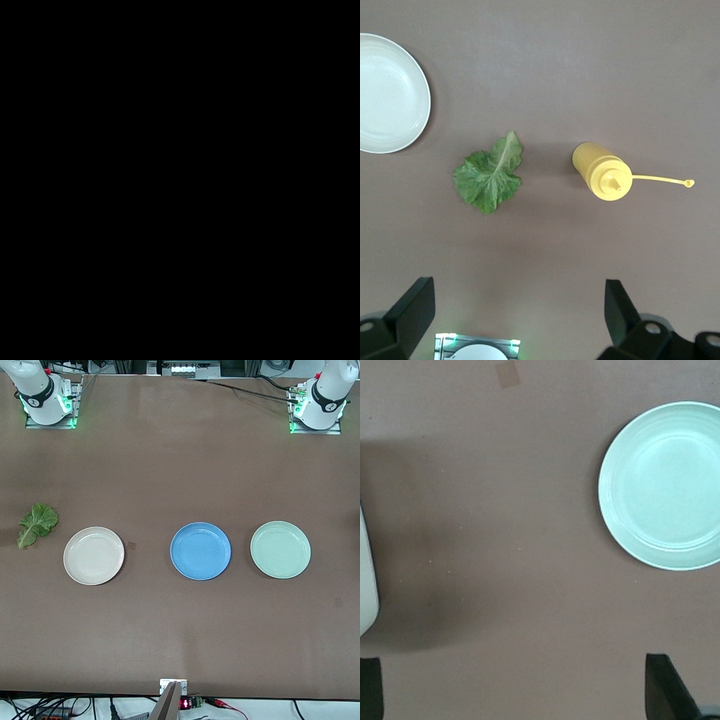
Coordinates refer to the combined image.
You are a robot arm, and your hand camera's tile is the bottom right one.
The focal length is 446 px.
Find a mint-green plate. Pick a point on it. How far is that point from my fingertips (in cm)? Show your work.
Where the fingertips would meet: at (517, 666), depth: about 16.4 cm
Mint-green plate: at (685, 485), depth: about 53.6 cm
Forward = object depth - fingertip depth = 53.6 - 16.4 = 37.2 cm
Right of the fingertips: about 18.0 cm
Down from the fingertips: about -7.7 cm
Distance = sqrt(forward^2 + right^2 + down^2) = sqrt(37.2^2 + 18.0^2 + (-7.7)^2) = 42.0 cm
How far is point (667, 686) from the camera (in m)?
0.125
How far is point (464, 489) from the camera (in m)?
0.552
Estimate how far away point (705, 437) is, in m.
0.526
